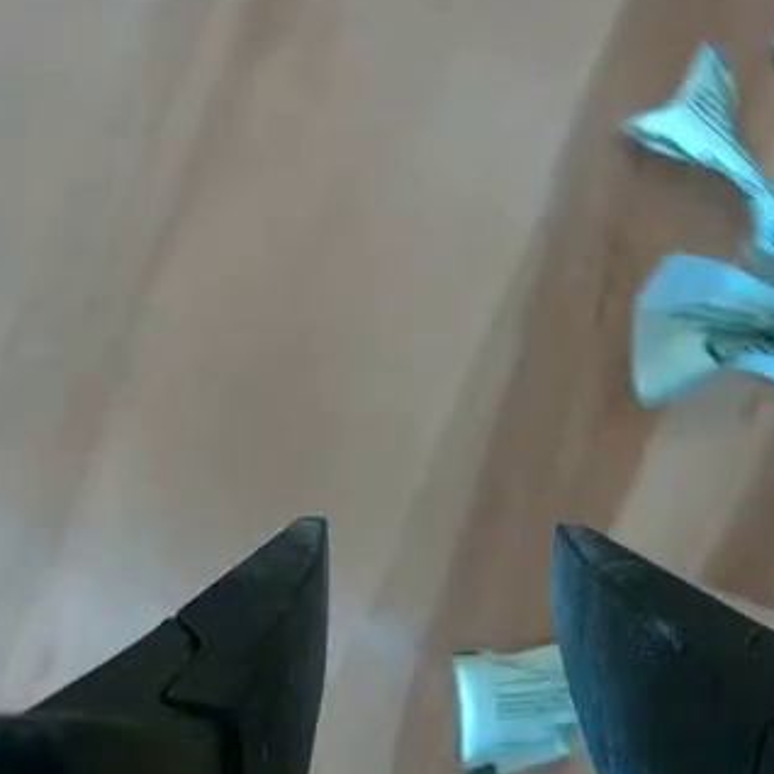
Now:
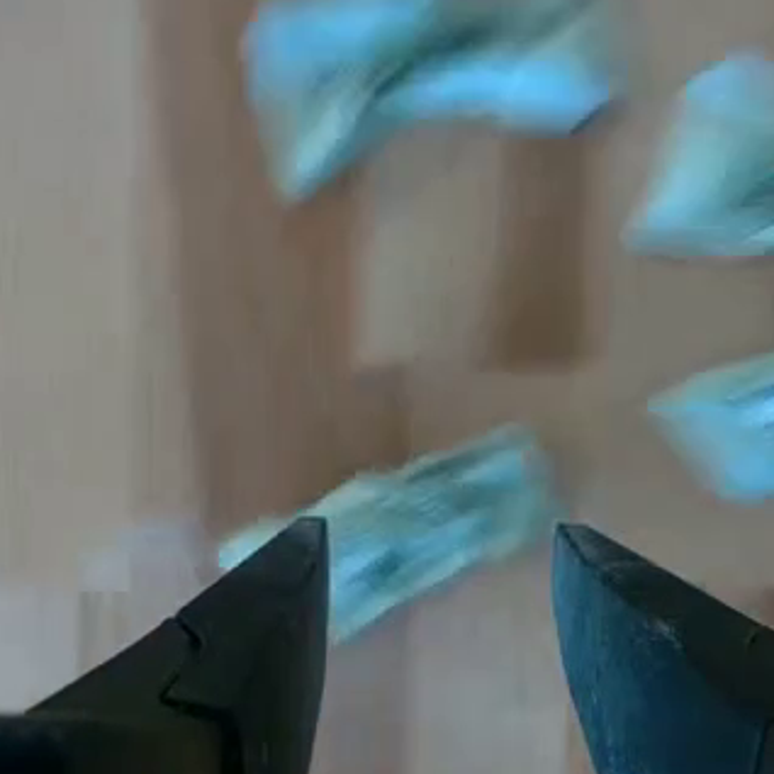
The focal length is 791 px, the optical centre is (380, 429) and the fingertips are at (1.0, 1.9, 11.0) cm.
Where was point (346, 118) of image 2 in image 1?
[691, 360]
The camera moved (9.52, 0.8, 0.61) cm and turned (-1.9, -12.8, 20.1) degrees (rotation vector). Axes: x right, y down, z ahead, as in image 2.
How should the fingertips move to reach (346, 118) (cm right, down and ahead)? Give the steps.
Match in image 1: (691, 360)
Lens distortion: small
Corrected for the turn = (691, 360) rotated by (1.9, 12.8, -20.1) degrees = (862, 175)
Shift in x = 862 - 346 = 516 px
Pixels from centre = 862 - 380 = 482 px
Depth = (focal length * move right - pixels from centre * move ahead) / shift = (791 * 9.52 - 482 * 0.61) / 516 = (7530.32 - 294.02) / 516 = 7236.3 / 516 = 14.0 cm
Right of the camera = (x - centre x) * depth / focal length = (346 - 380) * 14.0 / 791 = -0.6 cm
Down from the camera = (y - centre y) * depth / focal length = (118 - 429) * 14.0 / 791 = -5.5 cm
From the fingertips = (right, down, depth) - fingertips = (-0.6, -5.5, 14.0) - (1.0, 1.9, 11.0) = (-1.6, -7.4, 3.0) cm
Would the fingertips close on that exact spot? no
